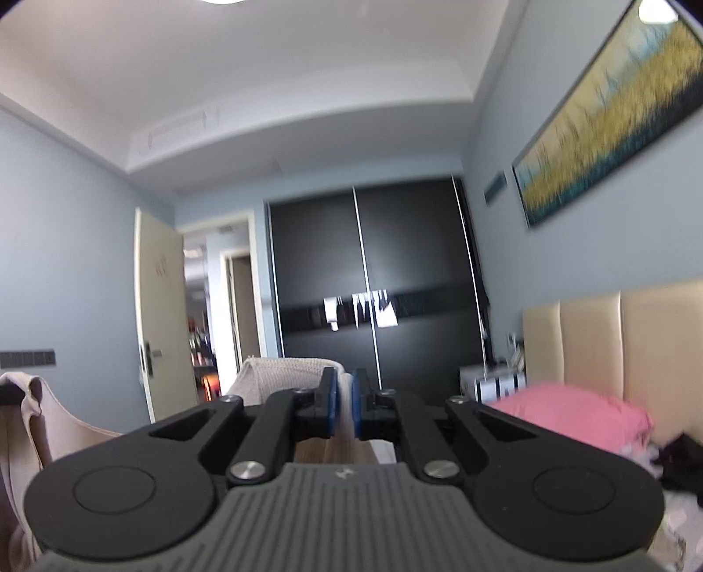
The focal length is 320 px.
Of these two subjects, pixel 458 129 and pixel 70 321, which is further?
pixel 458 129

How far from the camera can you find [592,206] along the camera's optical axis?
1057 mm

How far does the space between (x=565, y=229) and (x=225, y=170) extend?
2.451m

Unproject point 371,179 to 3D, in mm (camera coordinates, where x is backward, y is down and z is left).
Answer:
(-2719, -1007, -223)

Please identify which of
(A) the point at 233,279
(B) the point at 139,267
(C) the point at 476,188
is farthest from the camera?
(A) the point at 233,279

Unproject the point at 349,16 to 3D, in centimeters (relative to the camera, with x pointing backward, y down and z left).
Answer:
(-138.2, -160.1, -2.0)

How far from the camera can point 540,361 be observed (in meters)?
1.590

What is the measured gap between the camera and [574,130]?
3.340ft

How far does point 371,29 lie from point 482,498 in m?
2.205

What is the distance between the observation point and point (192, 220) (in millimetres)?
2860

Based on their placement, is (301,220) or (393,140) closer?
(393,140)

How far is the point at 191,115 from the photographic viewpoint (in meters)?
1.991

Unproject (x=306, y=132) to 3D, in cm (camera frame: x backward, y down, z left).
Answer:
(-211.5, -115.5, 27.4)

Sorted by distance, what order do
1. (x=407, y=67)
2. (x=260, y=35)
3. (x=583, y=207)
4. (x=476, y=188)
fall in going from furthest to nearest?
(x=476, y=188) → (x=407, y=67) → (x=260, y=35) → (x=583, y=207)

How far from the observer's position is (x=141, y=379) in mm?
2046

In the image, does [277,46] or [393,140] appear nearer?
[277,46]

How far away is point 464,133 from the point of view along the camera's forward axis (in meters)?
2.271

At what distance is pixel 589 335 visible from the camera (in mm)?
1108

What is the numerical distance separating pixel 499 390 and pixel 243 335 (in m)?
3.149

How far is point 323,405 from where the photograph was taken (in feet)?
0.306

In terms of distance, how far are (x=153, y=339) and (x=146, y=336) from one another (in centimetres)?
9.3

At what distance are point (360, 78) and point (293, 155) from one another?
0.829 meters

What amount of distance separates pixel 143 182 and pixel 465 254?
9.284 feet
